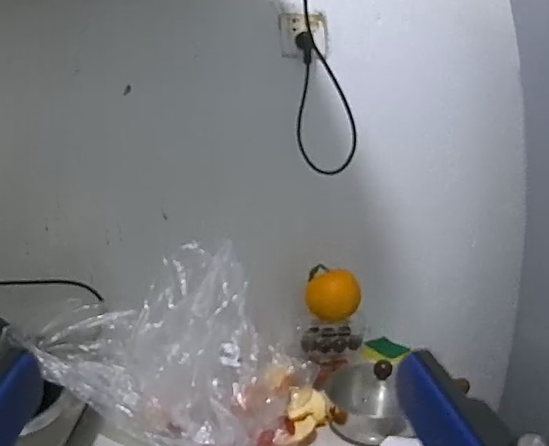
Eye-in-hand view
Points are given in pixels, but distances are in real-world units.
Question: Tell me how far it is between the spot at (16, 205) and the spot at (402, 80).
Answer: 79.6 centimetres

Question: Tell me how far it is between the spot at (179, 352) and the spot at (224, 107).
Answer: 45.6 centimetres

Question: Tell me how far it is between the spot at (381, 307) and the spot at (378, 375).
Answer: 29.7 centimetres

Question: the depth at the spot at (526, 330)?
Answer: 68.2 centimetres

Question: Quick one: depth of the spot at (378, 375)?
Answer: 57.8 centimetres

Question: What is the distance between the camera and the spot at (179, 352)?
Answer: 48.8 centimetres

